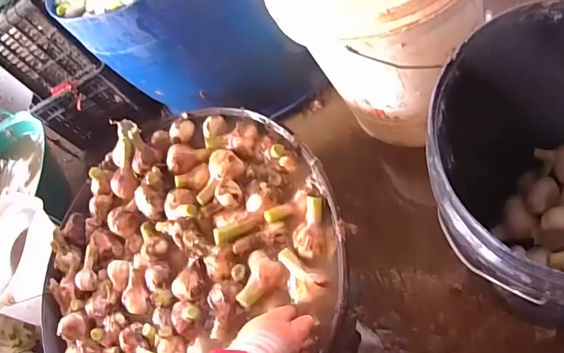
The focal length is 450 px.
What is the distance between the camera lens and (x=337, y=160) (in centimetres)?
89.0

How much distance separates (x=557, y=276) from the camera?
28.3 centimetres

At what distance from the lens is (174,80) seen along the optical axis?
0.820m

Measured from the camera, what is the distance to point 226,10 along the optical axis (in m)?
0.703

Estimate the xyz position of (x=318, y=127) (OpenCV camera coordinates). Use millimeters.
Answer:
(74, -100, 914)

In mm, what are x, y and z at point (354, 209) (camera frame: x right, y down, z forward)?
(133, 61, 828)

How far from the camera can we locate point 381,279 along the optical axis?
0.730 m

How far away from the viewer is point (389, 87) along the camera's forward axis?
2.108 feet

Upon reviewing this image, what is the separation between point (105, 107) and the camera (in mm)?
1115

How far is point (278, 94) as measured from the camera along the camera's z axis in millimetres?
936

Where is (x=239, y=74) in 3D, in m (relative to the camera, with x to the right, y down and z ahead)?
(-0.086, -0.197, 0.859)

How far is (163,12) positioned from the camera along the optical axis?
2.159 ft

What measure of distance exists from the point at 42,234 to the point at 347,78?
26.21 inches
